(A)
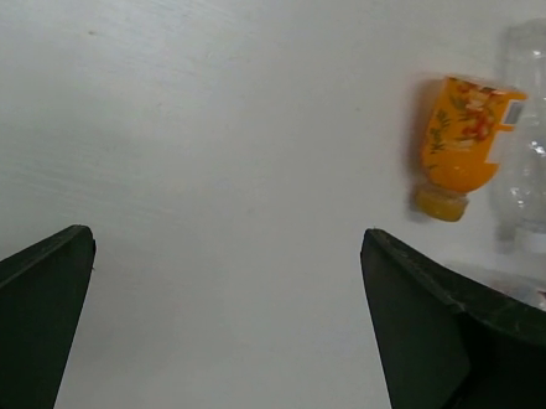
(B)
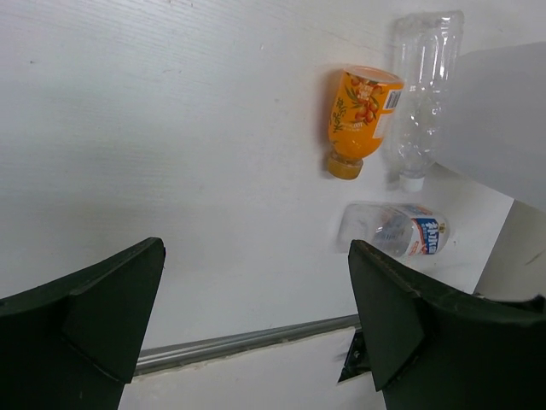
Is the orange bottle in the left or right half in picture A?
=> Right.
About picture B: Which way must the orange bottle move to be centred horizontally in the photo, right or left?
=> Left.
